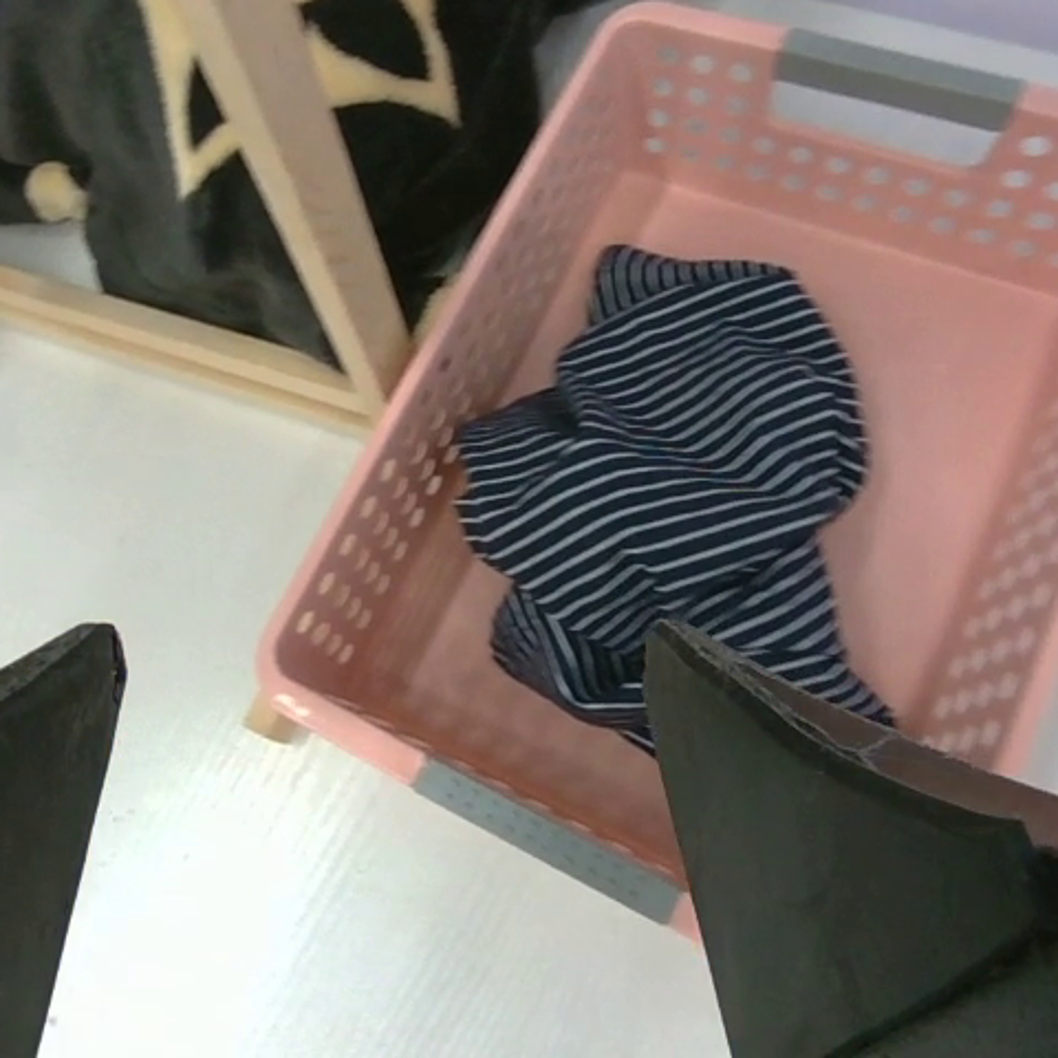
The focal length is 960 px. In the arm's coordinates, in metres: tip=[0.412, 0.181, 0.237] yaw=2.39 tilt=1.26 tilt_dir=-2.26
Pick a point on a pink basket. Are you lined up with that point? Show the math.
Pink basket: pixel (999, 270)
Going straight down, the gripper lands at: (465, 759)
Error right in the image ≈ 0.210 m
Error up in the image ≈ 0.192 m
Image right, in the arm's axes = (cos(yaw), sin(yaw)) = (cos(2.39), sin(2.39)) = (-0.731, 0.683)
Image up, in the arm's axes = (-sin(yaw), cos(yaw)) = (-0.683, -0.731)
Move = error right * image right + error up * image up = 0.210 * (-0.731, 0.683) + 0.192 * (-0.683, -0.731) = (-0.285, 0.003) m
Goal = tip + move = (0.412, 0.181) + (-0.285, 0.003) = (0.127, 0.184) m
Distance to move = sqrt((-0.285)^2 + 0.003^2) = 0.285 m
Lined up (within 0.02 m)? 0.285 >= 0.02, so no
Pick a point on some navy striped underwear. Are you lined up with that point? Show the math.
Navy striped underwear: pixel (662, 474)
Going straight down, the gripper lands at: (465, 759)
Error right in the image ≈ 0.063 m
Error up in the image ≈ 0.083 m
Image right, in the arm's axes = (cos(yaw), sin(yaw)) = (cos(2.39), sin(2.39)) = (-0.731, 0.683)
Image up, in the arm's axes = (-sin(yaw), cos(yaw)) = (-0.683, -0.731)
Move = error right * image right + error up * image up = 0.063 * (-0.731, 0.683) + 0.083 * (-0.683, -0.731) = (-0.103, -0.018) m
Goal = tip + move = (0.412, 0.181) + (-0.103, -0.018) = (0.309, 0.163) m
Distance to move = sqrt((-0.103)^2 + (-0.018)^2) = 0.105 m
Lined up (within 0.02 m)? 0.105 >= 0.02, so no
